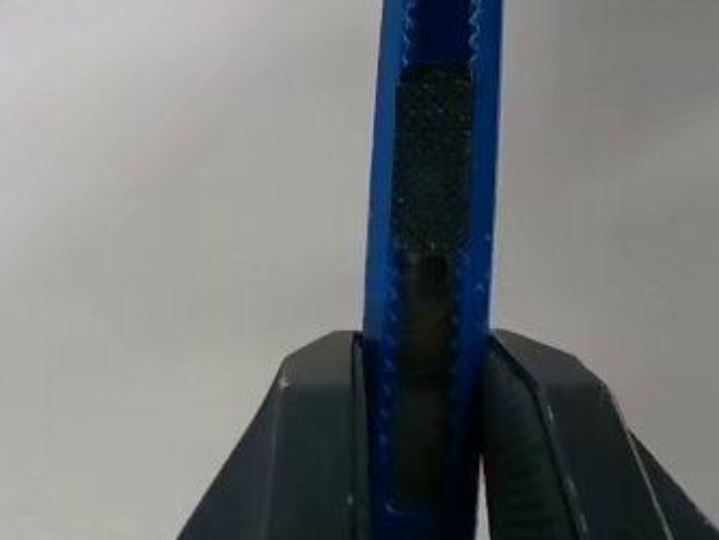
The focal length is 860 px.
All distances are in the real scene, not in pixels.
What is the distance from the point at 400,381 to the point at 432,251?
0.01 m

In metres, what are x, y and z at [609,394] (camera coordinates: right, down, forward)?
(0.023, 0.011, 0.077)

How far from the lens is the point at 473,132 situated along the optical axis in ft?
0.30

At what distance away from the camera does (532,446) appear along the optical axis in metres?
0.07

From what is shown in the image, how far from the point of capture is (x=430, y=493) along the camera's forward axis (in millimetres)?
87

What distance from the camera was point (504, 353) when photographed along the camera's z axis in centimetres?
8.7

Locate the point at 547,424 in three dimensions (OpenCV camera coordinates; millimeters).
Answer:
(16, 13, 73)

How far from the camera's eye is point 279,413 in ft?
0.24

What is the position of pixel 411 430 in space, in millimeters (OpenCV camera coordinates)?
(5, 17, 87)

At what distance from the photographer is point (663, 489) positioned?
0.07 m

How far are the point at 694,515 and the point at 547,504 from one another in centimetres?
1.1

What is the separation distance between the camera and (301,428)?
0.232ft

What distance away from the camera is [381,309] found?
0.09m

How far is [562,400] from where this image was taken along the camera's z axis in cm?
7.5
